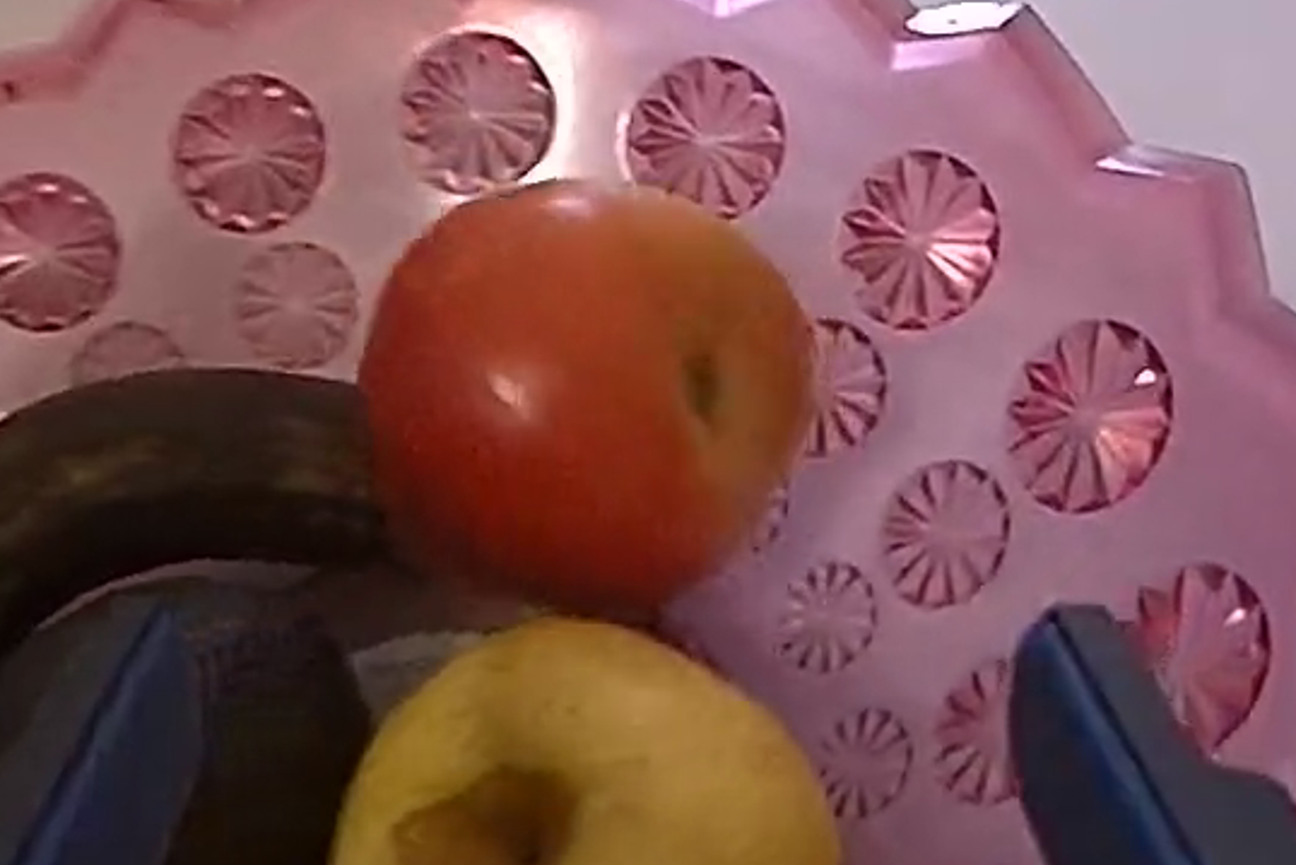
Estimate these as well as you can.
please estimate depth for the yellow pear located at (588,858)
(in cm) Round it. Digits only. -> 16
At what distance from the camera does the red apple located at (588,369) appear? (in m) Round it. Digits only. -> 0.20
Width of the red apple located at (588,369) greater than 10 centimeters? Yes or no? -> no
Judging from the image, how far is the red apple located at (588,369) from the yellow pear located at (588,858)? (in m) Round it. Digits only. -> 0.07
